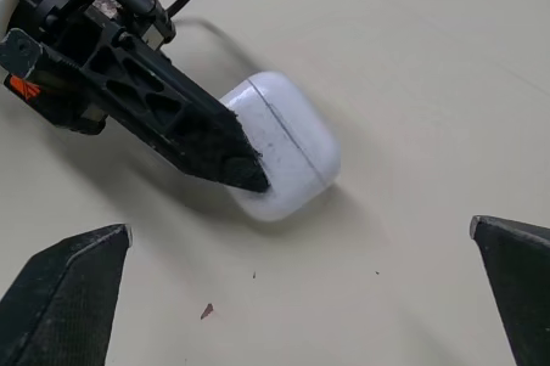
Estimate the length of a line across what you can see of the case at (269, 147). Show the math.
Physical size ≈ 5.4 cm
Opposite edges: (230, 92), (307, 201)
Apparent size = √((307 − 230)² + (201 − 92)²) = 133 px
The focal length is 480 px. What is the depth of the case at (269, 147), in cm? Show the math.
Depth = focal length × physical size / apparent size = 480 × 5.4 / 133 = 19.5 cm
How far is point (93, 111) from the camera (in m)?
0.197
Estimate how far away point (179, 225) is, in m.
0.210
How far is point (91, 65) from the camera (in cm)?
16.6
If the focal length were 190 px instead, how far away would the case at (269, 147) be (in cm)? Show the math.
Depth = focal length × physical size / apparent size = 190 × 5.4 / 133 = 7.7 cm
